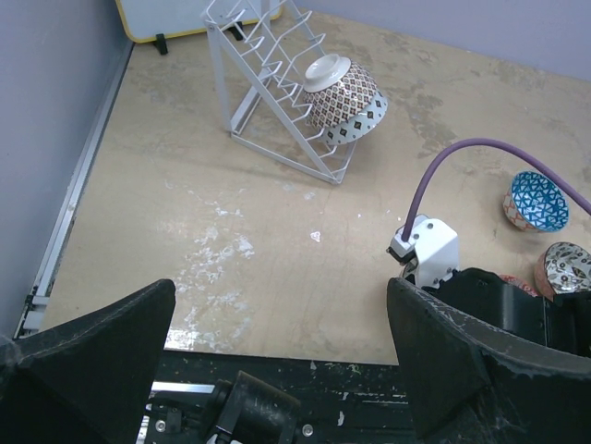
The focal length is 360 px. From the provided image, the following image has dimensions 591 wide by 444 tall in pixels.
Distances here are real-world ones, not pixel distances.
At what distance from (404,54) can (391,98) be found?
146 millimetres

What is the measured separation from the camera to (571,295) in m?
0.283

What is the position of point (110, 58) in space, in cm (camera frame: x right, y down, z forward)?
(-32.2, -28.2, 60.2)

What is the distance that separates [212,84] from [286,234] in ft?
0.986

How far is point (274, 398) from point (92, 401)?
0.882 ft

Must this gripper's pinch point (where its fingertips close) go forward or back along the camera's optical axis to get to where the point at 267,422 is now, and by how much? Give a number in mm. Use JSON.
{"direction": "forward", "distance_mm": 165}

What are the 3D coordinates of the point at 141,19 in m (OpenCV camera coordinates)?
(-0.258, -0.334, 0.579)

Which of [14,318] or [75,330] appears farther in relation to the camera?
[14,318]

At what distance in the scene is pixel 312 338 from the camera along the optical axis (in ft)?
1.616

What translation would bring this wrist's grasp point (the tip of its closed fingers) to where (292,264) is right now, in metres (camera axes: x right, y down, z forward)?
(-0.003, 0.032, 0.380)

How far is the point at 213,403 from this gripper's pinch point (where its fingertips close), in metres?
0.233

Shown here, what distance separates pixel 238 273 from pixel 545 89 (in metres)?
0.857

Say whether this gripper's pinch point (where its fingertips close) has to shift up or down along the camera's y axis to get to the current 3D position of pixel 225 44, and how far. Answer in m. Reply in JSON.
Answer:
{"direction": "up", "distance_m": 0.240}

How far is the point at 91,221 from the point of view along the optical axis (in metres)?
0.487

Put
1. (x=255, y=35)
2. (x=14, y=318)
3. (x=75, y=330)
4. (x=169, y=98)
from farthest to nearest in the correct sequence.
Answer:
(x=255, y=35)
(x=169, y=98)
(x=14, y=318)
(x=75, y=330)

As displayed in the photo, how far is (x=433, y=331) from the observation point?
0.095m

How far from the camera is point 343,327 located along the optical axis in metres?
0.508

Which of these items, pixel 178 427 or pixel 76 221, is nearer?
pixel 178 427

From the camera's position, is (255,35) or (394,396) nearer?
(394,396)

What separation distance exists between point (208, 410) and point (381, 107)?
438 mm

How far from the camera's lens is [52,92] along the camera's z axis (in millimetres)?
468

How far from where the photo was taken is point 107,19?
0.584m

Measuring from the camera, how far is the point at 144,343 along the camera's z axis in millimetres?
122

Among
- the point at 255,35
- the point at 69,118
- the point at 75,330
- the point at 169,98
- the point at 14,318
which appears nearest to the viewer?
the point at 75,330

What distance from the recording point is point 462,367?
7.8 centimetres

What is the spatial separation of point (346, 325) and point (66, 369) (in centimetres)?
45.8

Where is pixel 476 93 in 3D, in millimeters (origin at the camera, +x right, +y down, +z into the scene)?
(387, -288, 783)
